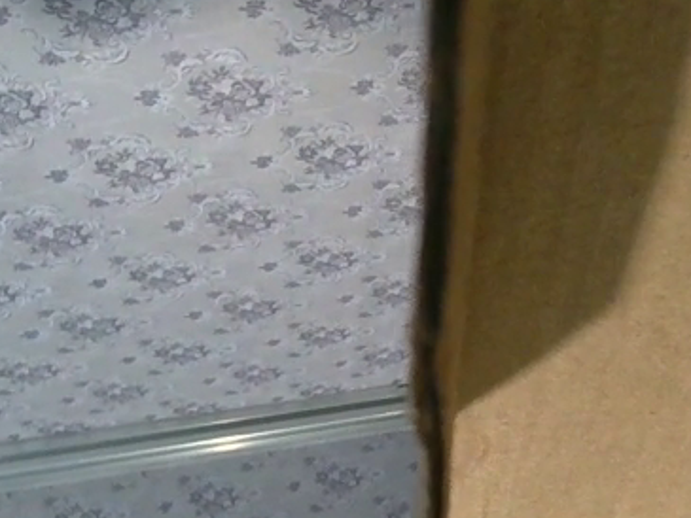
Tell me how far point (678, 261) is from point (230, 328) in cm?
59.1

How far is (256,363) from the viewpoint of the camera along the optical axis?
71.8 centimetres

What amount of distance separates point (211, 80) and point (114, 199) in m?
0.120

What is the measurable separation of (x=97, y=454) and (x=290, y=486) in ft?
0.651

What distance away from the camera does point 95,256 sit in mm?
559

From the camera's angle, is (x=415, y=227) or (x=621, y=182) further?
(x=415, y=227)

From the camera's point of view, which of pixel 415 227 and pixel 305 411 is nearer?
pixel 415 227

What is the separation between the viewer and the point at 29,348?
0.637m

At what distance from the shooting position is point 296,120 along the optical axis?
0.487m

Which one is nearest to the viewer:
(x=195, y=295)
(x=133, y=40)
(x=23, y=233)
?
(x=133, y=40)

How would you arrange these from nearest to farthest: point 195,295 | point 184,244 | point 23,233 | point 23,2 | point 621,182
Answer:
1. point 621,182
2. point 23,2
3. point 23,233
4. point 184,244
5. point 195,295

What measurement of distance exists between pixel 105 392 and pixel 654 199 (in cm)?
68.9

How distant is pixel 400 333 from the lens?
2.353 ft

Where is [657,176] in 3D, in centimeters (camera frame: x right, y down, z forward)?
(3.7, -1.0, 8.6)

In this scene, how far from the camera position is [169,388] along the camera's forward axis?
72.8cm

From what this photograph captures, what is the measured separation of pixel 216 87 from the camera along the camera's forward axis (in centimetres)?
45.8

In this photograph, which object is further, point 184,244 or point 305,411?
point 305,411

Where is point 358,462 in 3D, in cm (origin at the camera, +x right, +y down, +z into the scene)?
(1.5, 22.0, 78.8)

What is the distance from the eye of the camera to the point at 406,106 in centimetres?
49.1

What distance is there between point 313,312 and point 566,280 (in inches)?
22.65

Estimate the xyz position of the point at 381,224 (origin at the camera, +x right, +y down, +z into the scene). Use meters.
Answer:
(0.029, -0.027, 0.581)

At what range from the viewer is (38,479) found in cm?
75.7
